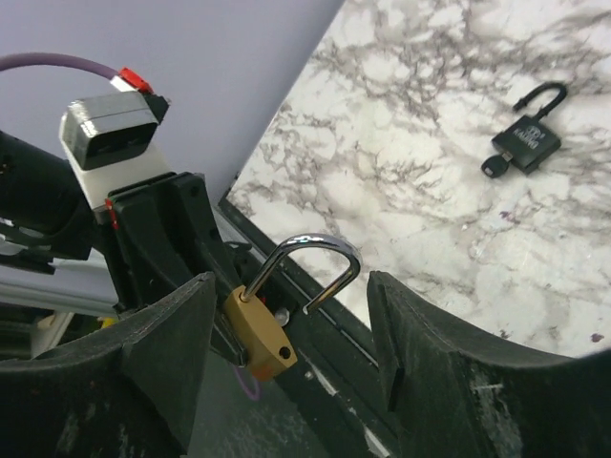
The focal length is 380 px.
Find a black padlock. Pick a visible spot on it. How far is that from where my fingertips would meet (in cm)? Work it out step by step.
Where the fingertips would meet: pixel (293, 280), depth ≈ 14.9 cm
Black padlock: pixel (527, 143), depth ≈ 41.1 cm
Ahead = object depth - fingertip depth = 41.1 - 14.9 = 26.2 cm
Right of the fingertips ≈ 24.8 cm
Down from the fingertips ≈ -11.7 cm
Total distance = √(ahead² + right² + down²) = √(26.2² + 24.8² + (-11.7)²) = 37.9 cm
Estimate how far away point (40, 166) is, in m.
0.26
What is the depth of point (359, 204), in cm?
56.9
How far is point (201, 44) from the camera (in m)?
0.69
